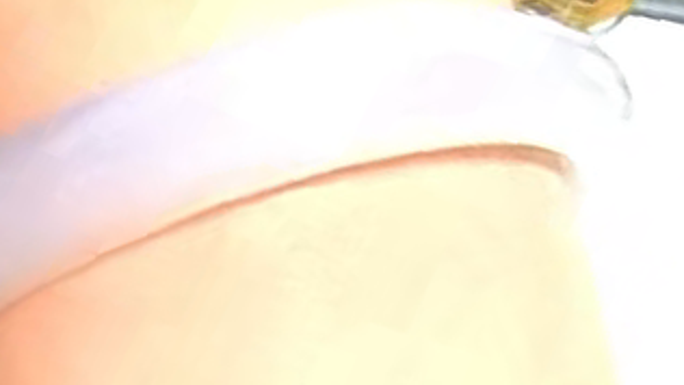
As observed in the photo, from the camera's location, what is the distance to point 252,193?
0.112 m

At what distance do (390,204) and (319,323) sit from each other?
0.012 meters

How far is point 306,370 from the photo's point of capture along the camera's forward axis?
0.113 m

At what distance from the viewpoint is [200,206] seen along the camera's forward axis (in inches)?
4.39

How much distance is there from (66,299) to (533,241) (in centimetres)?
4.2

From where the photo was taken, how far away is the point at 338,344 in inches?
4.48

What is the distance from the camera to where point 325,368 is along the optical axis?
0.113m

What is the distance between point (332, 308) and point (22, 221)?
0.026m

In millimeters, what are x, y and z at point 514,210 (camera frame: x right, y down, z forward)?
(15, 2, 123)

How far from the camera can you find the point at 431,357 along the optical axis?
0.384ft

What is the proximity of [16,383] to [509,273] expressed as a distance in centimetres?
4.3

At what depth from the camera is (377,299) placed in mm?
115

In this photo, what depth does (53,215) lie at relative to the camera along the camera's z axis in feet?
0.371

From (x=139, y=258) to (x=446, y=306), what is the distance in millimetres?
26

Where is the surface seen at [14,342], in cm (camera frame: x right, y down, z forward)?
(-2.7, 1.2, 11.3)

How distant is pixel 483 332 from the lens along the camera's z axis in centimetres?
11.9

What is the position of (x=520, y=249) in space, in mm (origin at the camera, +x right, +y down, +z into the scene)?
(16, 5, 123)

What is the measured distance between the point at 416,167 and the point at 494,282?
0.013 metres
